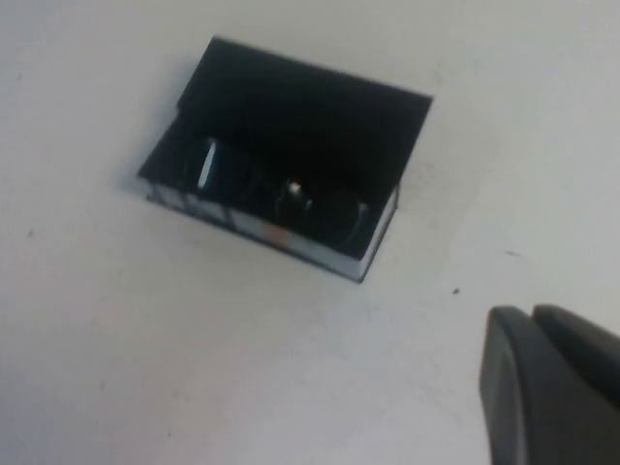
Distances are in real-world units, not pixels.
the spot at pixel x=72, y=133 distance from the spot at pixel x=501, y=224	32.7 centimeters
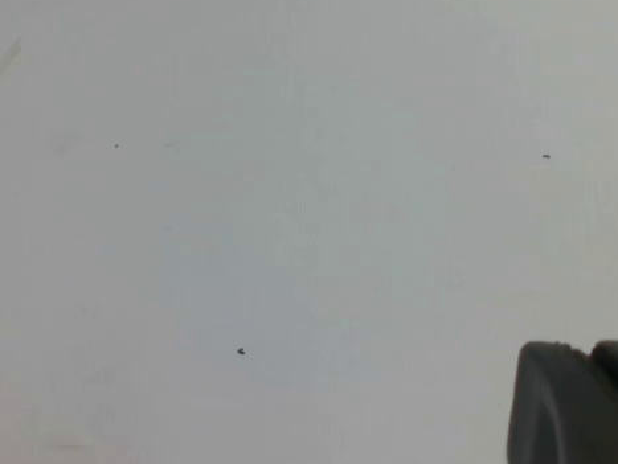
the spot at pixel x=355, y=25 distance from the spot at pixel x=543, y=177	13.8 centimeters
